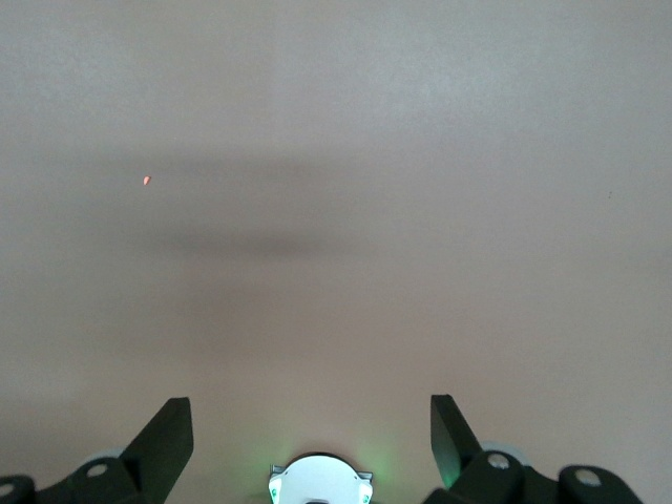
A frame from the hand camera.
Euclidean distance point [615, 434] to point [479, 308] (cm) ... 35.2
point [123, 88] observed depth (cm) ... 53.9
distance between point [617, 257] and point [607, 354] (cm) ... 16.5
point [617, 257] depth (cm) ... 59.0
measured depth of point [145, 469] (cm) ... 11.5
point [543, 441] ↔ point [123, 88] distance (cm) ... 86.3
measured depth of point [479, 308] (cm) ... 62.5
